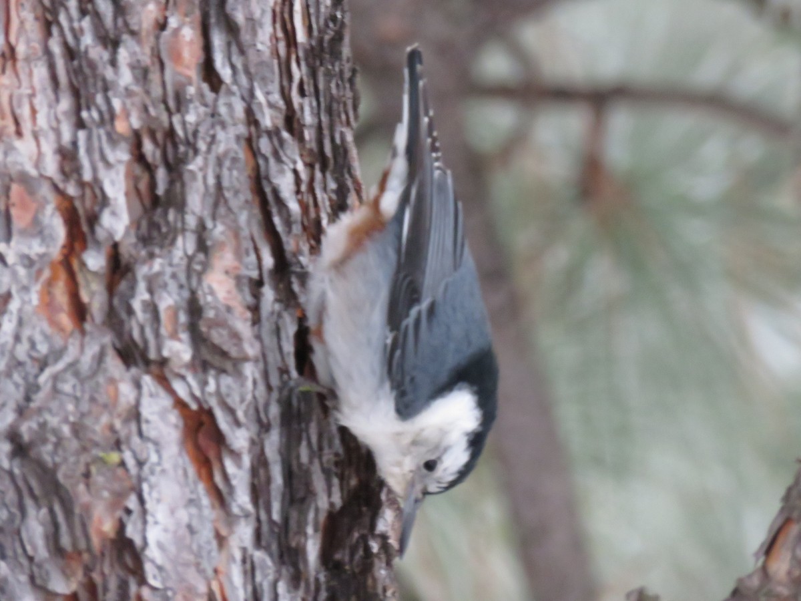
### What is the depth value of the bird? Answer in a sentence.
The bird has a depth from the camera of 40.7cm.

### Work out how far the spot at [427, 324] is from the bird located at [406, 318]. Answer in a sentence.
distance from the spot at [427, 324] to the bird located at [406, 318] is roughly 0.6cm

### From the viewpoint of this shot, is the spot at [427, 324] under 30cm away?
No.

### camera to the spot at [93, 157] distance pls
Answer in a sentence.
The spot at [93, 157] sits 35.9cm from the camera.

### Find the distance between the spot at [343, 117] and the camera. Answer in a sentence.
The spot at [343, 117] is at a depth of 40.0cm.

